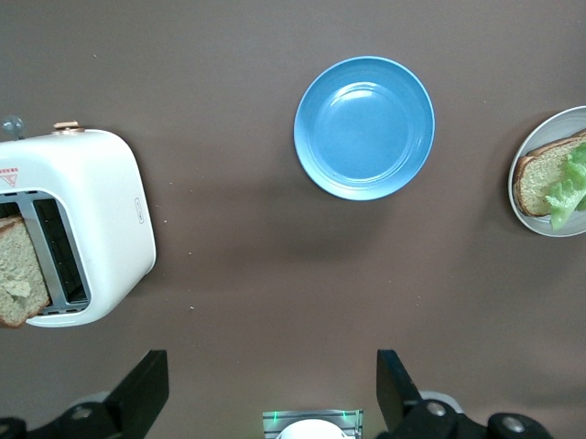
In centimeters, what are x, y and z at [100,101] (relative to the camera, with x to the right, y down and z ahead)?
(-27.8, -17.4, 49.9)

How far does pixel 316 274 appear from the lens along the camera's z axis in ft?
1.95

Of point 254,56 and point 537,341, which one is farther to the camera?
point 537,341

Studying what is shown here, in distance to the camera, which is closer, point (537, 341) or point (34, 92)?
point (34, 92)

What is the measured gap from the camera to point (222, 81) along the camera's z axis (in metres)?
0.50

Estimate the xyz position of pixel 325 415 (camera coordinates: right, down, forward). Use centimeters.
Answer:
(5.8, 37.7, 69.0)

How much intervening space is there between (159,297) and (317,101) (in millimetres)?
408

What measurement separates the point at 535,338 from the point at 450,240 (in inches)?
10.58

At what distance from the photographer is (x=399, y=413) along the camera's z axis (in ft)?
0.38

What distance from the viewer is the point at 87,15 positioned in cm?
46.6

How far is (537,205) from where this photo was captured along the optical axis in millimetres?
537

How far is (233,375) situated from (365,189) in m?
0.42

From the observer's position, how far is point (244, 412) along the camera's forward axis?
68.3cm

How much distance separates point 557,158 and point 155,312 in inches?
26.76

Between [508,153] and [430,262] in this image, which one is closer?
[508,153]

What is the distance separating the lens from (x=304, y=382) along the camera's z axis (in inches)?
26.12

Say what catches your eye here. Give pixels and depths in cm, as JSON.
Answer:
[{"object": "white two-slot toaster", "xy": [99, 219], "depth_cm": 40.5}]

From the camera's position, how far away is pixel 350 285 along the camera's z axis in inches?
23.69
